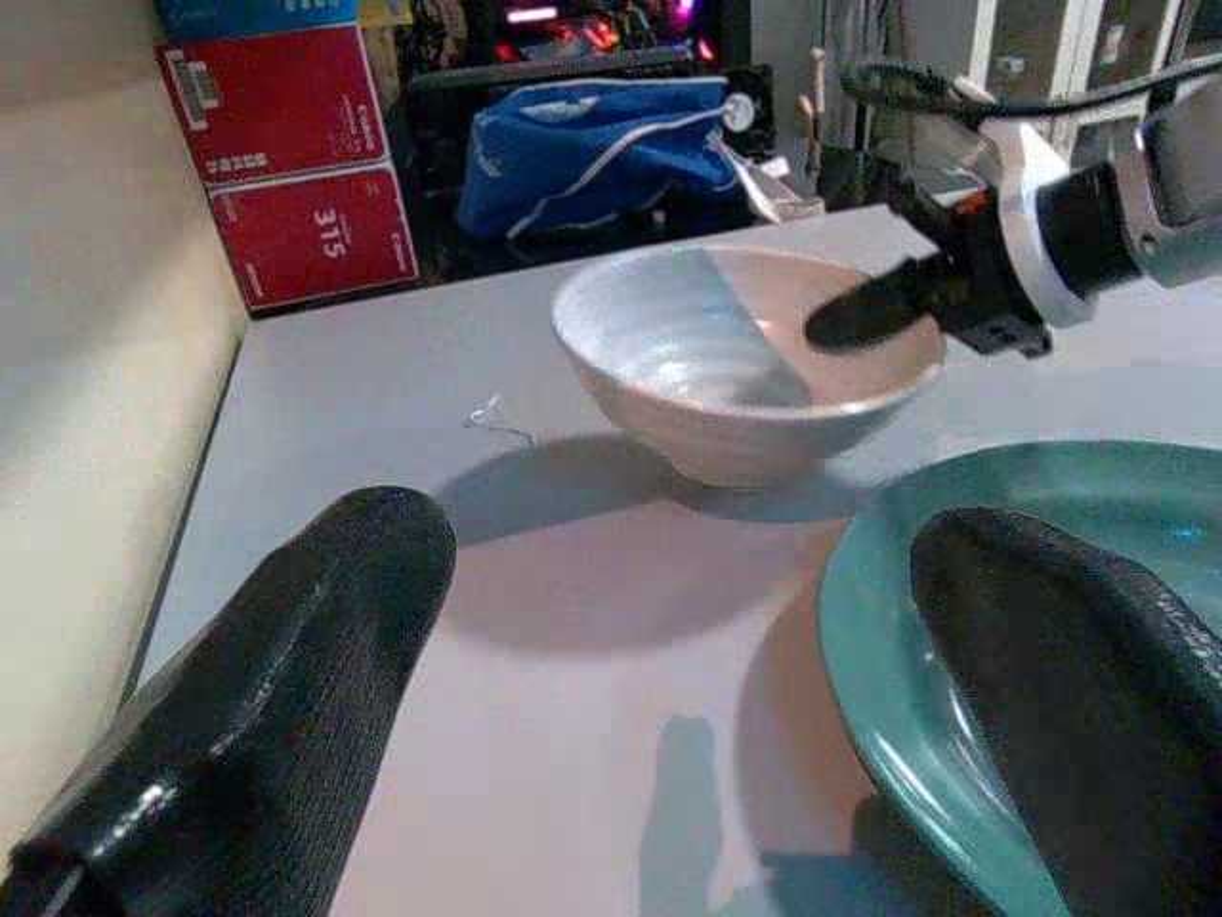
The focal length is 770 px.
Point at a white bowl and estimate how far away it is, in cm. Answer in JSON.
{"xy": [684, 342], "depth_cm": 38.9}
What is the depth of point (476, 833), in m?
0.227
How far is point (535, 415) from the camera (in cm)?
44.3
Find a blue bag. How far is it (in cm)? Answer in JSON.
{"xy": [583, 151], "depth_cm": 74.2}
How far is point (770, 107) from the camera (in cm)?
98.5
